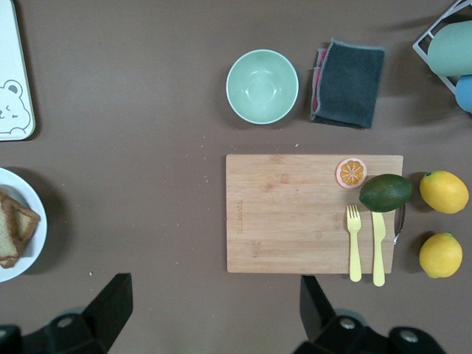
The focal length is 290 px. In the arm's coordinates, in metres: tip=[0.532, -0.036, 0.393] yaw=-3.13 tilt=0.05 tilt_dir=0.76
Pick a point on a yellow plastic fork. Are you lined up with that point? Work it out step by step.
Yellow plastic fork: pixel (355, 224)
Spot straight below the gripper: (238, 179)
Offset right in the picture ≈ 0.220 m
Offset up in the picture ≈ -0.087 m
Picture right, in the arm's axes = (cos(yaw), sin(yaw)) = (cos(-3.13), sin(-3.13)) = (-1.000, -0.012)
Picture up, in the arm's axes = (-sin(yaw), cos(yaw)) = (0.012, -1.000)
Move = offset right * picture right + offset up * picture up = 0.220 * (-1.000, -0.012) + (-0.087) * (0.012, -1.000) = (-0.221, 0.084) m
Target = tip + move = (0.532, -0.036) + (-0.221, 0.084) = (0.311, 0.048) m
Length of the move = sqrt((-0.221)^2 + 0.084^2) = 0.236 m
Lined up (within 0.02 m)? 0.236 >= 0.02, so no
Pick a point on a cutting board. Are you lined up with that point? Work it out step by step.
Cutting board: pixel (287, 202)
Spot straight below the gripper: (238, 179)
Offset right in the picture ≈ 0.093 m
Offset up in the picture ≈ -0.045 m
Picture right, in the arm's axes = (cos(yaw), sin(yaw)) = (cos(-3.13), sin(-3.13)) = (-1.000, -0.012)
Picture up, in the arm's axes = (-sin(yaw), cos(yaw)) = (0.012, -1.000)
Move = offset right * picture right + offset up * picture up = 0.093 * (-1.000, -0.012) + (-0.045) * (0.012, -1.000) = (-0.094, 0.044) m
Target = tip + move = (0.532, -0.036) + (-0.094, 0.044) = (0.438, 0.008) m
Length of the move = sqrt((-0.094)^2 + 0.044^2) = 0.104 m
Lined up (within 0.02 m)? 0.104 >= 0.02, so no
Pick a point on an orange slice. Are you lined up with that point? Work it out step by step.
Orange slice: pixel (351, 171)
Spot straight below the gripper: (238, 179)
Offset right in the picture ≈ 0.209 m
Offset up in the picture ≈ 0.015 m
Picture right, in the arm's axes = (cos(yaw), sin(yaw)) = (cos(-3.13), sin(-3.13)) = (-1.000, -0.012)
Picture up, in the arm's axes = (-sin(yaw), cos(yaw)) = (0.012, -1.000)
Move = offset right * picture right + offset up * picture up = 0.209 * (-1.000, -0.012) + 0.015 * (0.012, -1.000) = (-0.209, -0.018) m
Target = tip + move = (0.532, -0.036) + (-0.209, -0.018) = (0.323, -0.054) m
Length of the move = sqrt((-0.209)^2 + (-0.018)^2) = 0.210 m
Lined up (within 0.02 m)? 0.210 >= 0.02, so no
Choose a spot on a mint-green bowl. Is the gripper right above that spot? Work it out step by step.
Mint-green bowl: pixel (262, 80)
Spot straight below the gripper: (238, 179)
Offset right in the picture ≈ 0.045 m
Offset up in the picture ≈ 0.177 m
Picture right, in the arm's axes = (cos(yaw), sin(yaw)) = (cos(-3.13), sin(-3.13)) = (-1.000, -0.012)
Picture up, in the arm's axes = (-sin(yaw), cos(yaw)) = (0.012, -1.000)
Move = offset right * picture right + offset up * picture up = 0.045 * (-1.000, -0.012) + 0.177 * (0.012, -1.000) = (-0.043, -0.178) m
Target = tip + move = (0.532, -0.036) + (-0.043, -0.178) = (0.489, -0.214) m
Length of the move = sqrt((-0.043)^2 + (-0.178)^2) = 0.183 m
Lined up (within 0.02 m)? 0.183 >= 0.02, so no
